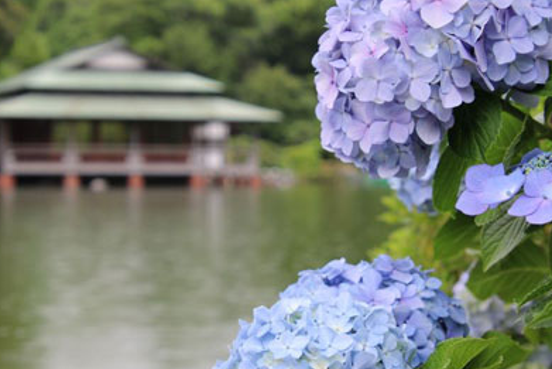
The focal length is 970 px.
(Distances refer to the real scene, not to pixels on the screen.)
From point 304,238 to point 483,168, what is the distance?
11762mm

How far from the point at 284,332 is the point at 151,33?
1687 inches

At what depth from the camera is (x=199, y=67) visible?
40.7m

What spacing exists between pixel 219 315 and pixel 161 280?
6.90 feet

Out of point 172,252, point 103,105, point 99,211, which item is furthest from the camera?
point 103,105

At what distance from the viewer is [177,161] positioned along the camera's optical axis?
94.6 feet

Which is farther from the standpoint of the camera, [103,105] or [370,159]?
[103,105]

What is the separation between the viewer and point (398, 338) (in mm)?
1206

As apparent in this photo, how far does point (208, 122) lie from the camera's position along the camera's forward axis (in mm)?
29365

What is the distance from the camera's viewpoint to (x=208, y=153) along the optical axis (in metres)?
29.1

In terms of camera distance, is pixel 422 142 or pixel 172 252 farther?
pixel 172 252

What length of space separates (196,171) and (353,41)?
2750 cm

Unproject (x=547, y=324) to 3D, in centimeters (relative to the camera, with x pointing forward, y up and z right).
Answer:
(90, -13, 25)

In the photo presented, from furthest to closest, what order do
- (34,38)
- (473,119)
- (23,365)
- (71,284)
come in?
(34,38) → (71,284) → (23,365) → (473,119)

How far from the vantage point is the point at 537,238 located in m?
1.73

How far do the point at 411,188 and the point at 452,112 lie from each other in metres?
0.76

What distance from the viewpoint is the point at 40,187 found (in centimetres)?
2867

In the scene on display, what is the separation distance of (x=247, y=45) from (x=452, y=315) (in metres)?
41.2

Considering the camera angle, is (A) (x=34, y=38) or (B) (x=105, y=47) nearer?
(B) (x=105, y=47)

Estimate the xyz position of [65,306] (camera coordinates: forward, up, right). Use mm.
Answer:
(7670, -951, -1648)

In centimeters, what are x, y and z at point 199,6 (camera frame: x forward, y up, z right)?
(4096, 748, -320)

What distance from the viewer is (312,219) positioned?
631 inches

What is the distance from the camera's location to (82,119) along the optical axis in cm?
2888
